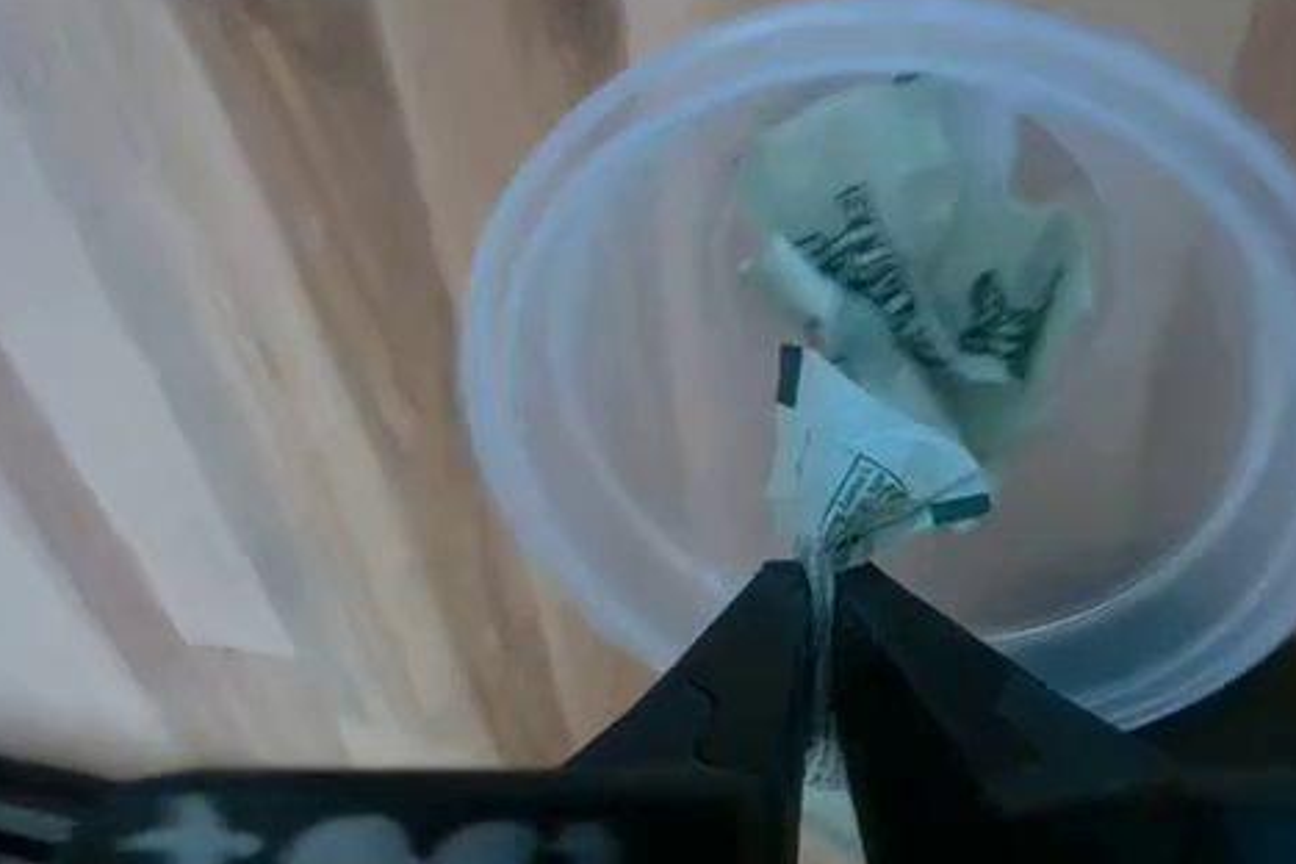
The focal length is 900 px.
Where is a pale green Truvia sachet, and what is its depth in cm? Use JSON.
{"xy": [923, 270], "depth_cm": 14.0}
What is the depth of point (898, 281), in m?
0.140
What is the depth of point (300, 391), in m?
0.204
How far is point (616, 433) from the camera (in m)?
0.188
